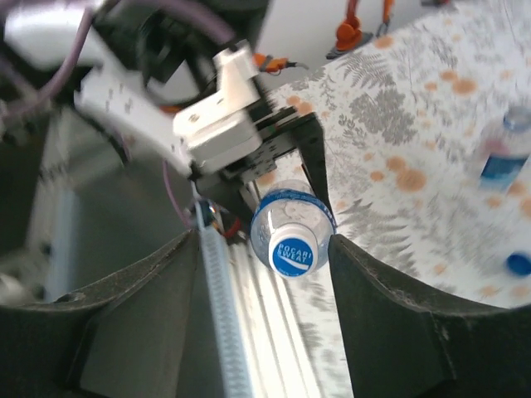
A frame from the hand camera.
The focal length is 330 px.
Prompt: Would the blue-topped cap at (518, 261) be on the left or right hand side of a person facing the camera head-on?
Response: Left.

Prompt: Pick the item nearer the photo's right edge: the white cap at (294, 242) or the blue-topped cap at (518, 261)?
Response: The blue-topped cap.

